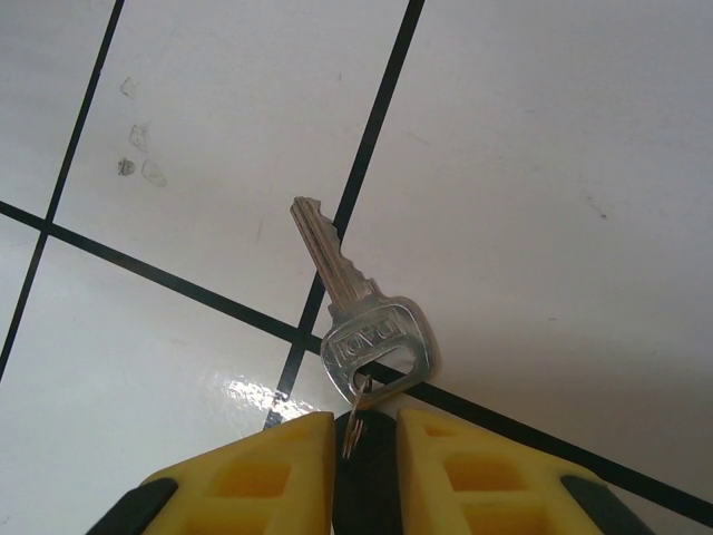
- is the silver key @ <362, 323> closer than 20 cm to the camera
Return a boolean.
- True
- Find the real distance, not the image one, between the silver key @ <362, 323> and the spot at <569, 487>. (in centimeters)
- About 5.4 cm
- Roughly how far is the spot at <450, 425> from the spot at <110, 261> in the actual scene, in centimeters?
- About 10.9 cm
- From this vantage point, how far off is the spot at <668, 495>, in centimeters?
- About 8.0 cm
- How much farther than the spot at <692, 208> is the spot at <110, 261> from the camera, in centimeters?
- About 4.9 cm
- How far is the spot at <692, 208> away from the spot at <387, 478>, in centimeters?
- About 8.1 cm
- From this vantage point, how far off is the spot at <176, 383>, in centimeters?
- About 11.9 cm
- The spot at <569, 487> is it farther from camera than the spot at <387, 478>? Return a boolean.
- False
